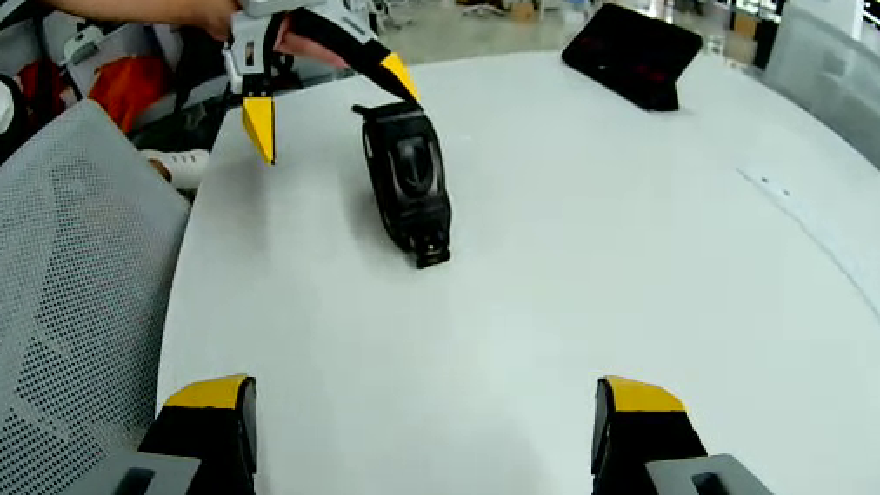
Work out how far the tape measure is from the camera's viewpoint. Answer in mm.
Around 226 mm.

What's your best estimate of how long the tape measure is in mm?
Around 109 mm.

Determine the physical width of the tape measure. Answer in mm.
Around 48 mm.

